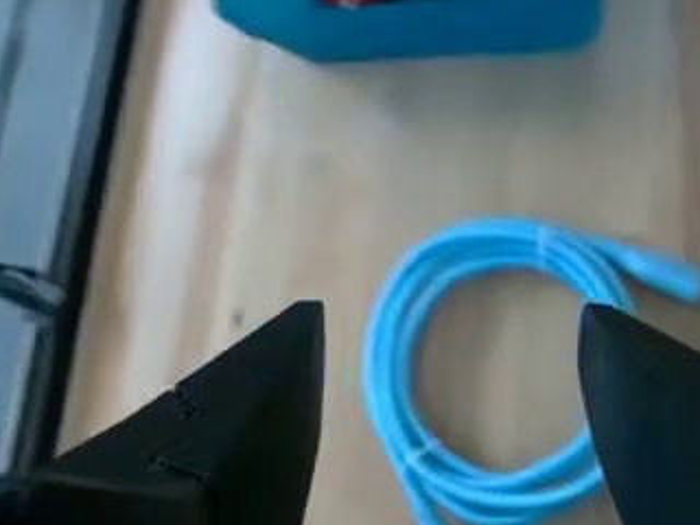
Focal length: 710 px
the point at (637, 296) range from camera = 30.6 centimetres
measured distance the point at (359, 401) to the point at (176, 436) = 29.6 centimetres
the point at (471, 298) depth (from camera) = 34.1 centimetres
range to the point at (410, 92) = 37.5 centimetres
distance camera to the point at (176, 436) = 6.7 centimetres
